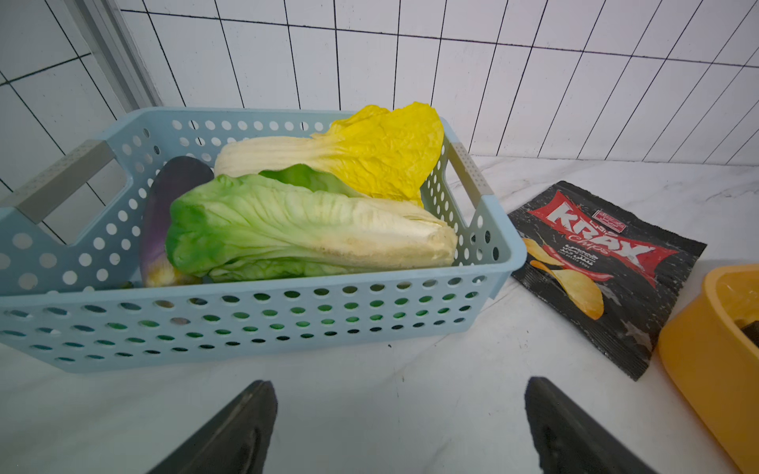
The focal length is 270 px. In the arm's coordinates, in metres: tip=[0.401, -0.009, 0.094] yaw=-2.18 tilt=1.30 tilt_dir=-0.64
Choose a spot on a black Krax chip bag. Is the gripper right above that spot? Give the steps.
Black Krax chip bag: at (607, 263)
Going straight down, the gripper lands at: (376, 446)
Gap right in the image: about 0.214 m
Gap up in the image: about 0.134 m
Image right, in the arm's axes = (cos(yaw), sin(yaw)) = (cos(-2.18), sin(-2.18)) = (-0.572, -0.820)
Image up, in the arm's axes = (-sin(yaw), cos(yaw)) = (0.820, -0.572)
Move = gap right * image right + gap up * image up = 0.214 * (-0.572, -0.820) + 0.134 * (0.820, -0.572) = (-0.013, -0.252) m
Goal = tip + move = (0.401, -0.009) + (-0.013, -0.252) = (0.388, -0.261) m
Length of the move = sqrt((-0.013)^2 + (-0.252)^2) = 0.252 m
Lined up (within 0.02 m)? 0.252 >= 0.02, so no
